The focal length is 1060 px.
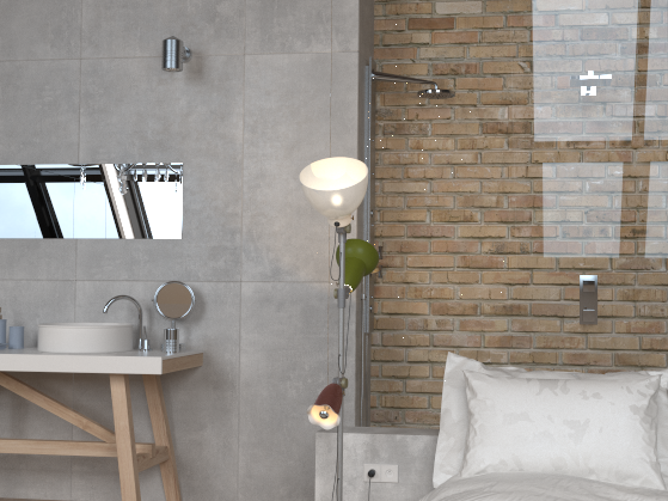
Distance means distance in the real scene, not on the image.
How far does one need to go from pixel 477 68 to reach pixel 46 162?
236 centimetres

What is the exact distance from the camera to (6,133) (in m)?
5.55

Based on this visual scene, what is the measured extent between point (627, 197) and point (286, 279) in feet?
5.75

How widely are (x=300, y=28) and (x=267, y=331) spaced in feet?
4.94

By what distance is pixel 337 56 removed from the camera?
4546 millimetres

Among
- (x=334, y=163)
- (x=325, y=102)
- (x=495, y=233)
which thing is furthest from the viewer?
(x=325, y=102)

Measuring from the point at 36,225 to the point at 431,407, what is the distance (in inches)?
92.0

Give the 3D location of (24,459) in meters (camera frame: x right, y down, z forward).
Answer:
(-1.56, 1.06, 5.47)

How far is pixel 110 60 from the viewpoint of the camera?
5.45 m

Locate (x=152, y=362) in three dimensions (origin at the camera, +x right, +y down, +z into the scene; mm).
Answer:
(-800, 496, 4740)

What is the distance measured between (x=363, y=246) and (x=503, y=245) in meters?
0.59

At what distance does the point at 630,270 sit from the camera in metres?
4.26

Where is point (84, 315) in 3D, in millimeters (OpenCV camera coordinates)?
(-1256, 325, 5425)

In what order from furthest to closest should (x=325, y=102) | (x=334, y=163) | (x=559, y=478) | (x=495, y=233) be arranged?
1. (x=325, y=102)
2. (x=495, y=233)
3. (x=334, y=163)
4. (x=559, y=478)

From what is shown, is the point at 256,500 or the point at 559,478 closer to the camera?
the point at 559,478

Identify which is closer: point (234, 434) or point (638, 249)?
point (638, 249)

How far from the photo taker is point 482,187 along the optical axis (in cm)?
440

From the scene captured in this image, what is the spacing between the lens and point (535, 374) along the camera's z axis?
403 cm

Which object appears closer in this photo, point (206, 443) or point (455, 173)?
point (455, 173)

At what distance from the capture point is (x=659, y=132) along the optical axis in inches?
167

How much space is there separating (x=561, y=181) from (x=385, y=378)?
1.10 m

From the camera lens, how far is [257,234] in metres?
5.25

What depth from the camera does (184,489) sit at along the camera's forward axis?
208 inches
